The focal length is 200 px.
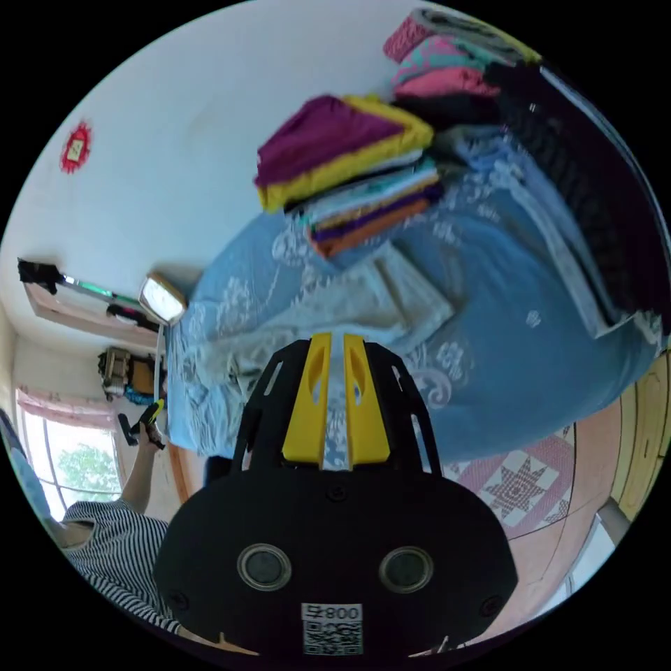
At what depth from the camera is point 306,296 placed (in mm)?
568

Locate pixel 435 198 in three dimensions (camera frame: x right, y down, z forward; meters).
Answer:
(0.248, -0.370, 0.388)

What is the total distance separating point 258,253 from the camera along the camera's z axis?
77.1 centimetres

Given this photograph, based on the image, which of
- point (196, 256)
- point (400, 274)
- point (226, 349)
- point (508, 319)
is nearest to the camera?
point (508, 319)

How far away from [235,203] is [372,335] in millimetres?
994

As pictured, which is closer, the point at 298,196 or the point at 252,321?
the point at 298,196

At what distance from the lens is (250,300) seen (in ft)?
2.402

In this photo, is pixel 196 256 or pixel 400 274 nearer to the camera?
pixel 400 274

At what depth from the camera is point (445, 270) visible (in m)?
0.376

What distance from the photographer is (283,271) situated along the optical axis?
65.2cm

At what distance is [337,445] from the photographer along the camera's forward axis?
41.0 centimetres

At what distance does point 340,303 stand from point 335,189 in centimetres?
28.6

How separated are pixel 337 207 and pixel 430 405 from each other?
494mm

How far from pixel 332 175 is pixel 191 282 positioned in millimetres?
1393

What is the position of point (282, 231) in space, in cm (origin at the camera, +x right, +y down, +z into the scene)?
(-23.8, -45.5, 71.6)

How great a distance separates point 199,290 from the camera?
110.4 centimetres

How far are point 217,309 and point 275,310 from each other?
1.635 feet

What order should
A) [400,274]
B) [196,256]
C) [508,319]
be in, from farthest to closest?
1. [196,256]
2. [400,274]
3. [508,319]

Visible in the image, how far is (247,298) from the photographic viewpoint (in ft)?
2.460

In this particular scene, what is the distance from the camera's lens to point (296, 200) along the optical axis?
38.2cm

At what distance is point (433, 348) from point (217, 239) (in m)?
1.257

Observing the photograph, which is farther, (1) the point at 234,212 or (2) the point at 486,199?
(1) the point at 234,212

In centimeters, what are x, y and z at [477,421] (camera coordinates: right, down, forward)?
(25.5, 14.8, 29.2)
